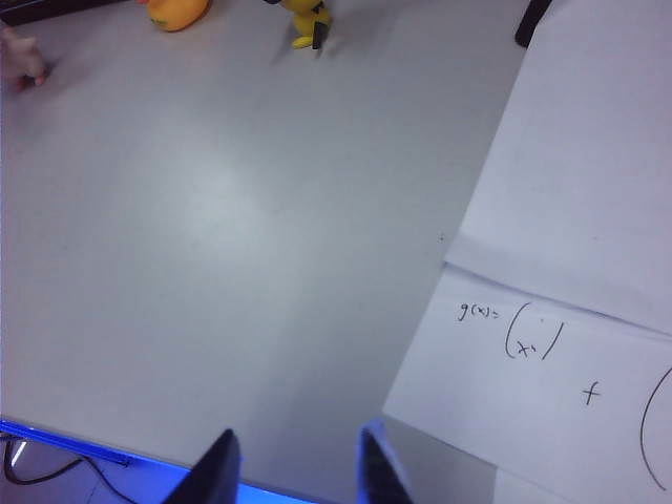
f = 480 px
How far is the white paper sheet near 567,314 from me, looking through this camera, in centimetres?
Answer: 16.7 centimetres
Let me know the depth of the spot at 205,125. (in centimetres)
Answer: 27.6 centimetres
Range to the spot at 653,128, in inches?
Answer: 7.8 inches
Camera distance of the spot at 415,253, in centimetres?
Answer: 19.5 centimetres
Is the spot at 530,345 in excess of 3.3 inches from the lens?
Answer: yep
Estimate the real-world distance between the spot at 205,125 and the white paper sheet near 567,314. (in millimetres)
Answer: 213 millimetres
